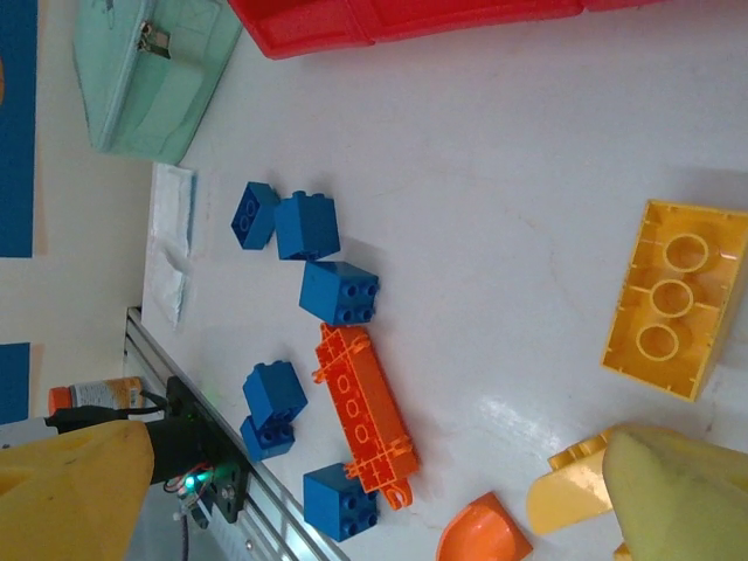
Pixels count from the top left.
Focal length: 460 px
Along the approach axis only, how far from the fingertips to the orange arch at column 485, row 532, in cm?
That'd be 7.6 centimeters.
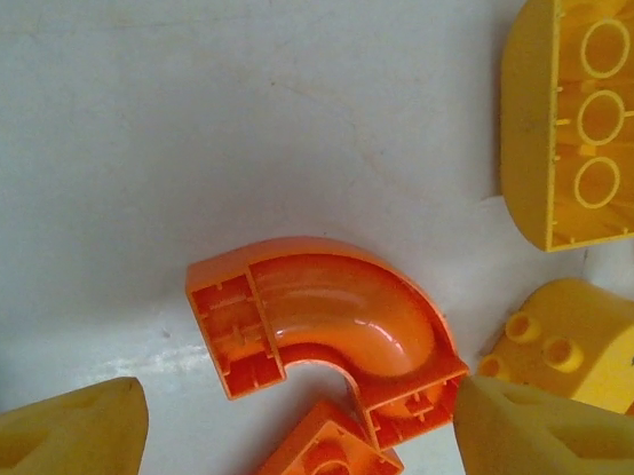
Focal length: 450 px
Along the approach axis only, how far from the fingertips to the orange arch brick at column 326, row 325, in cm?
That'd be 2.6 centimeters.
